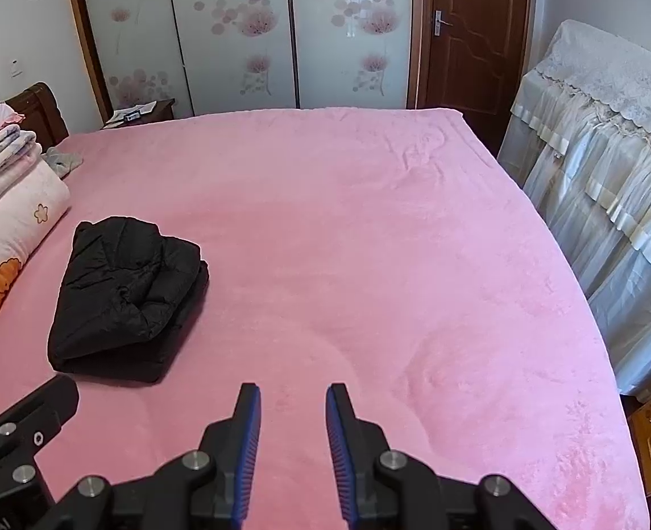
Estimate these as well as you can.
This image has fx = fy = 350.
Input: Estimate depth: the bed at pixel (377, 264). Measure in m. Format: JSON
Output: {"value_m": 0.723}
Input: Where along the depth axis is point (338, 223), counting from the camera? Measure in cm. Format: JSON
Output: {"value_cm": 82.6}
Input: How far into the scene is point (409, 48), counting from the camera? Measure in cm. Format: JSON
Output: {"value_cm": 174.8}
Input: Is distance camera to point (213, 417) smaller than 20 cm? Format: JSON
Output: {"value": false}
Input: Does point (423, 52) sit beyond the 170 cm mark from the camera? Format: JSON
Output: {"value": true}
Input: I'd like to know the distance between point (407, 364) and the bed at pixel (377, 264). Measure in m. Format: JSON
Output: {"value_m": 0.237}
